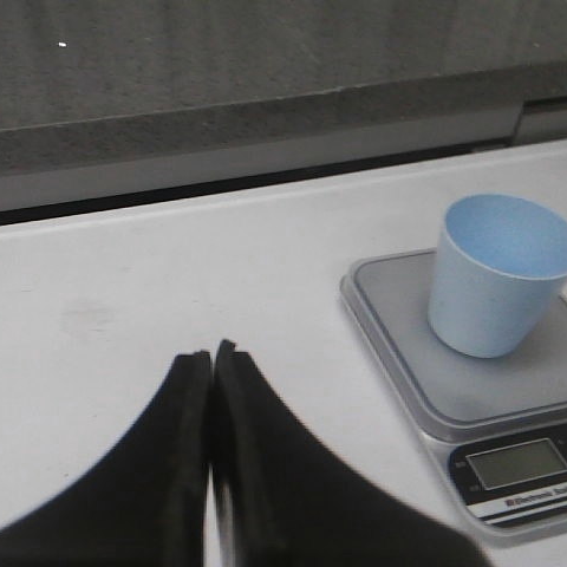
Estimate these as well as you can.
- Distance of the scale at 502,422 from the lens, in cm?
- 34.1 centimetres.
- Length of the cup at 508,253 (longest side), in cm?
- 10.0 centimetres.
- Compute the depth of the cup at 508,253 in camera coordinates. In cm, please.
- 36.8 centimetres.
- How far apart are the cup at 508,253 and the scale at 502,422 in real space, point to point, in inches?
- 4.1 inches.
